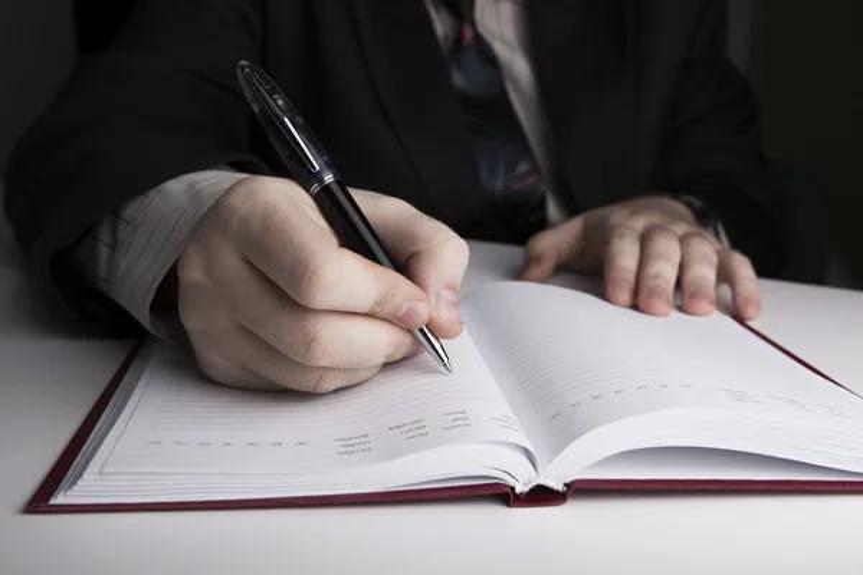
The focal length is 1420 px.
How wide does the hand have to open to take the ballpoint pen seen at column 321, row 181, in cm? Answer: 1.1 cm
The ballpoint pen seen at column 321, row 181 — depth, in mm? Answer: 478 mm
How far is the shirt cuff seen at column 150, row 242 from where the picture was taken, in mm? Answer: 525 mm
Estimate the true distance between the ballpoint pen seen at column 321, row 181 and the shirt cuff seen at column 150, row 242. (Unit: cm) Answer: 8.4 cm
